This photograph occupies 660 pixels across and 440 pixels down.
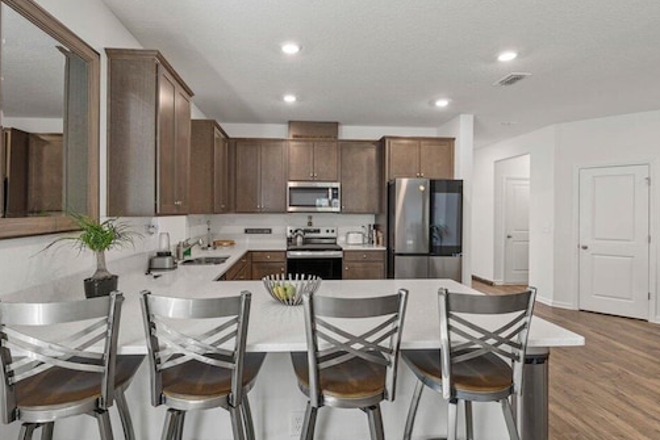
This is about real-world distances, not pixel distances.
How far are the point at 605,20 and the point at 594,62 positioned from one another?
2.60ft

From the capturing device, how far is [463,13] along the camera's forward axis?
234 centimetres

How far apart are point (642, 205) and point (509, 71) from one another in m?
3.04

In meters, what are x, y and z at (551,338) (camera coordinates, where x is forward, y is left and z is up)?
(1.55, -0.89, -0.47)

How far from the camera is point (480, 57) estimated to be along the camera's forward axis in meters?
3.01

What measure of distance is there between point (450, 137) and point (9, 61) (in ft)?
15.1

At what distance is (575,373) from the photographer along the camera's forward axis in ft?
10.8

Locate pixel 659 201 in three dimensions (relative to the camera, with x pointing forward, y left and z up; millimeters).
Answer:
(4761, -4025, 233)

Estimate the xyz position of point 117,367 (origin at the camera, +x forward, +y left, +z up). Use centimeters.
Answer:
(147, 86, -59)

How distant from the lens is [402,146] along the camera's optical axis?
4.90 metres

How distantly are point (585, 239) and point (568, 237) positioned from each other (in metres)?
0.20

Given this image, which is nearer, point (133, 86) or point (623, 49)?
point (133, 86)

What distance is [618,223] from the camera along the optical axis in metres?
5.05

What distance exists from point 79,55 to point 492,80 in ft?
10.9

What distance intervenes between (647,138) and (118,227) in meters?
5.99

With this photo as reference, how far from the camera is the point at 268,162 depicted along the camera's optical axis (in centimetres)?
496

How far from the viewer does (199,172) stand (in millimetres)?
3692

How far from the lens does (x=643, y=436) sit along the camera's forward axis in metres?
2.41

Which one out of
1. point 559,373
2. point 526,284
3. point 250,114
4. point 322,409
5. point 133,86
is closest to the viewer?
point 322,409

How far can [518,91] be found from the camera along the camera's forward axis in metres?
3.87

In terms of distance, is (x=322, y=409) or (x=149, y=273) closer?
(x=322, y=409)

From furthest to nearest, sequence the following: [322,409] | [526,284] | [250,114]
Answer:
[526,284] > [250,114] > [322,409]

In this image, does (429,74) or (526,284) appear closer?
(429,74)
